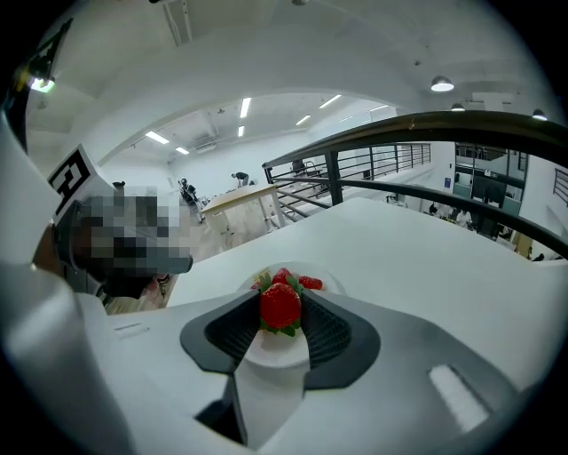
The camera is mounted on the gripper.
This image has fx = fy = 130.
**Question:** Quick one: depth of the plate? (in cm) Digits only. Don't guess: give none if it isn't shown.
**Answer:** 17.3

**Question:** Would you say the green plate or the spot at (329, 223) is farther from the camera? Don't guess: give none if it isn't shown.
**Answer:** none

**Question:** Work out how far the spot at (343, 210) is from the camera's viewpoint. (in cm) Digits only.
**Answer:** 37.8

